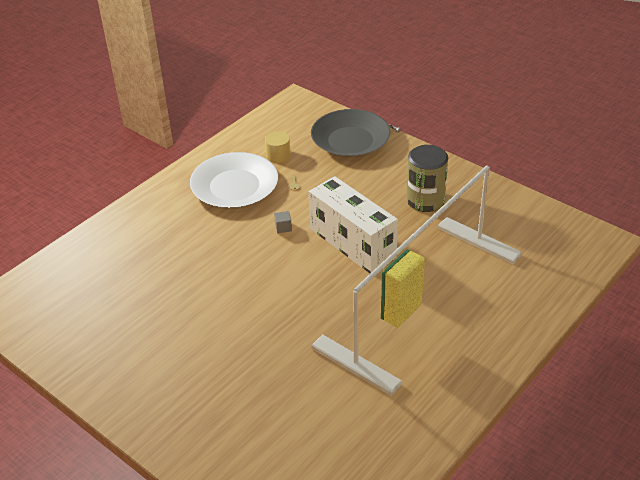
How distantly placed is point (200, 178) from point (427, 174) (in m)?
0.456

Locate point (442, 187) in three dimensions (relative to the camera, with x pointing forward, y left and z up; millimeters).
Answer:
(1738, -229, 98)

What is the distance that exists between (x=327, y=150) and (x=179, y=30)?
7.064ft

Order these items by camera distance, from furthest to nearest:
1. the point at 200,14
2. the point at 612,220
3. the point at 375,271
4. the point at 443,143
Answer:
the point at 200,14, the point at 443,143, the point at 612,220, the point at 375,271

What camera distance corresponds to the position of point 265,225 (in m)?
1.753

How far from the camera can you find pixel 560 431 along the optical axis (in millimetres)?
2308

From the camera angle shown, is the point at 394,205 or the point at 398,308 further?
the point at 394,205

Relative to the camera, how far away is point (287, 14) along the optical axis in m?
3.907

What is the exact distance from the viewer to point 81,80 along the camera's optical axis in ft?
11.718

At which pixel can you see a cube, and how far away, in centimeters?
[283, 222], 171.8 centimeters

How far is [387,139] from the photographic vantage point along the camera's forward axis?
1902mm

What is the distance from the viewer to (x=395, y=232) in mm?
1631

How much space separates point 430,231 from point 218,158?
464 mm

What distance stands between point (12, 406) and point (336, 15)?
219.1cm

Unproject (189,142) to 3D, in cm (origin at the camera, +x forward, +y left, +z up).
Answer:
(325.3, 45.6, 34.1)

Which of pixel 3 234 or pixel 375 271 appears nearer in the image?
pixel 375 271

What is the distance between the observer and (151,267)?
1677 mm

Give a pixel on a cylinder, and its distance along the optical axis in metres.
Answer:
(277, 147), 1.867 metres

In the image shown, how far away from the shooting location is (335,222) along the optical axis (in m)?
1.657
